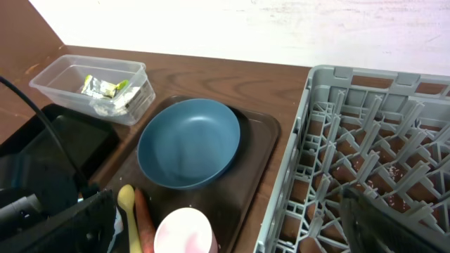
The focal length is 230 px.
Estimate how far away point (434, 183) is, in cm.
33.5
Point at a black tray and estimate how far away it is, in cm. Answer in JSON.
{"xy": [222, 199], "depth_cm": 39.5}
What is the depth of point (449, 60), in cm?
43.4
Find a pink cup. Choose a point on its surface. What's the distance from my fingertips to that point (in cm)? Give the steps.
Where the fingertips would meet: at (222, 209), depth ≈ 9.5 cm
Pink cup: at (185, 235), depth ≈ 29.0 cm
Ahead = object depth − fingertip depth = 29.0 − 9.5 = 19.5 cm
Right of the fingertips ≈ -4.8 cm
Down from the fingertips ≈ 10.5 cm
Distance = √(ahead² + right² + down²) = √(19.5² + (-4.8)² + 10.5²) = 22.7 cm
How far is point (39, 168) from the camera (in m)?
0.198
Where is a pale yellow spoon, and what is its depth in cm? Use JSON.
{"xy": [125, 197], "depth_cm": 42.5}
